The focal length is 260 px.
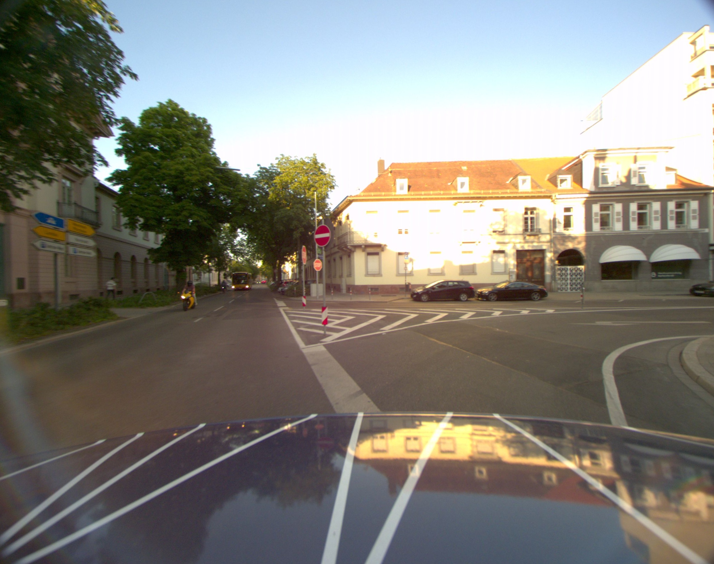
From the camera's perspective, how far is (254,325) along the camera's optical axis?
981 cm

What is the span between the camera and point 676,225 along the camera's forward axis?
906 inches

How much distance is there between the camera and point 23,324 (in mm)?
8400

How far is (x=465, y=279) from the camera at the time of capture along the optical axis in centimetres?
2244

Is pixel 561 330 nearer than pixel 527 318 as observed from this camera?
Yes

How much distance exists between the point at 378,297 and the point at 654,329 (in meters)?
15.4

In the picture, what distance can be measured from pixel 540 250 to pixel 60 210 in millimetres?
34941

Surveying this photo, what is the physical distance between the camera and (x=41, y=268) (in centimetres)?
1551

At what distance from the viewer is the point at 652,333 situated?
310 inches

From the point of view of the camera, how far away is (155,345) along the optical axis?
7123 millimetres

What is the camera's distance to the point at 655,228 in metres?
21.4

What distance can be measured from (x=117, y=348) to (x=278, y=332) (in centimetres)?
405

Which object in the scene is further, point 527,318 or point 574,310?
point 574,310

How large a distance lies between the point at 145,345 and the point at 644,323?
1638 cm

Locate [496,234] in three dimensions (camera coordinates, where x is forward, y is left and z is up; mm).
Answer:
(22458, -12044, 4125)

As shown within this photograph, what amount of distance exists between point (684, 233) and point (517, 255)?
13621 millimetres

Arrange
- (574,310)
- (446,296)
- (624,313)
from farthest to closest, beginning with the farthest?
(446,296) → (574,310) → (624,313)

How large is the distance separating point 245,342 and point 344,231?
19877mm

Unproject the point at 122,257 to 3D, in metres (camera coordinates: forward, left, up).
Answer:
(25.25, 22.10, 2.28)

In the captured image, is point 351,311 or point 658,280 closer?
point 351,311

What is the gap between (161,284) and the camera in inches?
1352

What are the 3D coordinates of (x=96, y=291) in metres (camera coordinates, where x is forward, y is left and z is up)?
(20.25, 19.68, -0.73)

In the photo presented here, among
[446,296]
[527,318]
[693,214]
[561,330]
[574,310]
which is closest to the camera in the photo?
[561,330]
